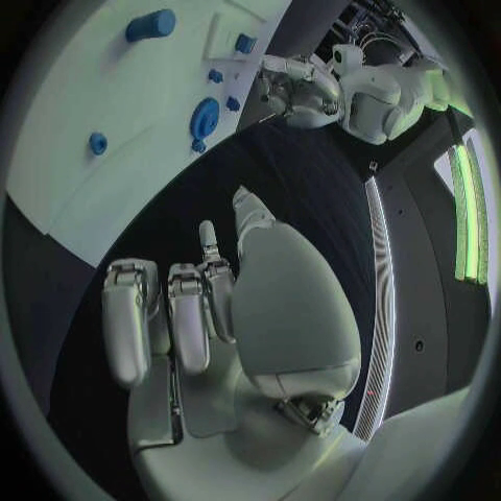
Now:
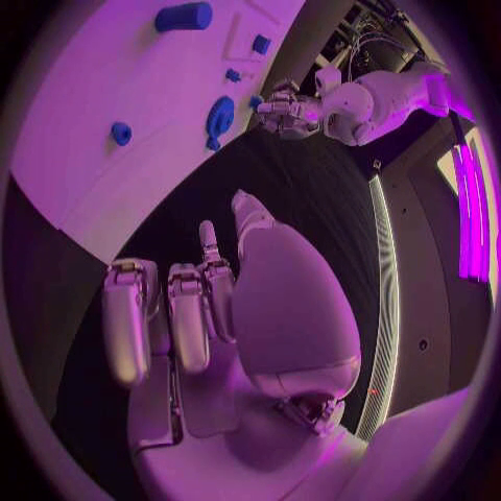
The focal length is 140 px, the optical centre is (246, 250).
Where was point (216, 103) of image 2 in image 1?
[199, 105]
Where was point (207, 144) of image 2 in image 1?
[192, 146]
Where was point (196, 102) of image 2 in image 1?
[178, 105]
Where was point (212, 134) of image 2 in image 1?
[197, 136]
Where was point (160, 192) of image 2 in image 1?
[145, 195]
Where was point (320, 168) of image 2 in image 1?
[315, 169]
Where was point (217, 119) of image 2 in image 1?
[201, 121]
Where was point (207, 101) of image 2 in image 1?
[189, 104]
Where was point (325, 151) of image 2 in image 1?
[320, 152]
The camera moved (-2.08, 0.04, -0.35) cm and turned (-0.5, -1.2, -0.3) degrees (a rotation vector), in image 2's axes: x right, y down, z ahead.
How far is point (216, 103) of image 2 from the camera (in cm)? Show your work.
Same point in image 1: (199, 105)
Lens distortion: too large to triangulate
Estimated depth ~ 16.3 cm
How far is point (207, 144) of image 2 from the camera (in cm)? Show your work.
Same point in image 1: (192, 146)
Lens distortion: too large to triangulate
Estimated depth ~ 22.2 cm
